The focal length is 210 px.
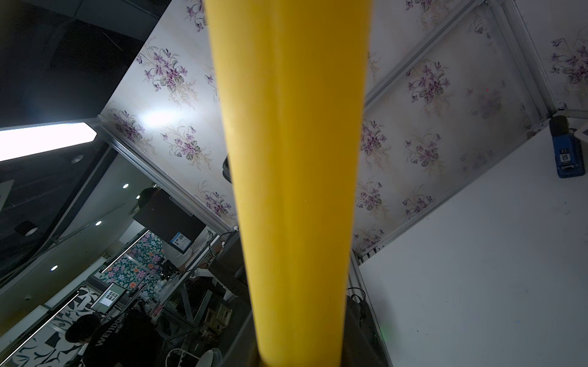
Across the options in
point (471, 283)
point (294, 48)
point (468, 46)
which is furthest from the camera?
point (468, 46)

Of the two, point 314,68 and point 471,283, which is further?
point 471,283

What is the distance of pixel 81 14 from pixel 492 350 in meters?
3.27

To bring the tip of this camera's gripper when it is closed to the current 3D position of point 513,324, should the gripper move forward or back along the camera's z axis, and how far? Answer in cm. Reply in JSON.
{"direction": "forward", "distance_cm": 28.1}

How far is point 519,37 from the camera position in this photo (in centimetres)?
55.0

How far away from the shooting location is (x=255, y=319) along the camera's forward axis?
0.07 metres

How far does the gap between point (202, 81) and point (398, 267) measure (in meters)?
0.79

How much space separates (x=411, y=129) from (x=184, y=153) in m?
0.76

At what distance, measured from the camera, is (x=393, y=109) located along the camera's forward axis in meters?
0.65

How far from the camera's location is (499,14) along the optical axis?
54.1cm

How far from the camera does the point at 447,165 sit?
2.321 feet

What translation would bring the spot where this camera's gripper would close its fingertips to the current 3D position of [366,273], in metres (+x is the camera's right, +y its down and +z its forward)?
(0.235, 0.235, 0.594)

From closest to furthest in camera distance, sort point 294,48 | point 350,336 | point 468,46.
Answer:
1. point 294,48
2. point 350,336
3. point 468,46

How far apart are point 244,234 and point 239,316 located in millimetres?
40

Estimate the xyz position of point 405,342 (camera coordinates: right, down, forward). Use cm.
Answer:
(25.4, 34.8, 47.9)

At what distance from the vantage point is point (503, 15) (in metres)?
0.54

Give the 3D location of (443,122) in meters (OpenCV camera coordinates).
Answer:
(0.472, -0.180, 0.663)

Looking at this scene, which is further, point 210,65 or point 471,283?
point 210,65

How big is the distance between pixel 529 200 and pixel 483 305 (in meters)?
0.27

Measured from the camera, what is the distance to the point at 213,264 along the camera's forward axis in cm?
44.6

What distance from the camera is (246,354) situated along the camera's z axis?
0.07 meters

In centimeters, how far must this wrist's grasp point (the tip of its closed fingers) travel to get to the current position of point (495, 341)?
51.1

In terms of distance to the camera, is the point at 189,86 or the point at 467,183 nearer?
the point at 189,86

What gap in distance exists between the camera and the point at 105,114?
64.8 cm

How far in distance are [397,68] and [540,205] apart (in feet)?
1.52

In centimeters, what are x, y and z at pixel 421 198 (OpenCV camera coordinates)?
(45.5, 5.5, 74.8)

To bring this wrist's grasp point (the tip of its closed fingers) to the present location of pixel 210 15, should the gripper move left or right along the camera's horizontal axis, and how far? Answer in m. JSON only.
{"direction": "left", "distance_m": 0.017}
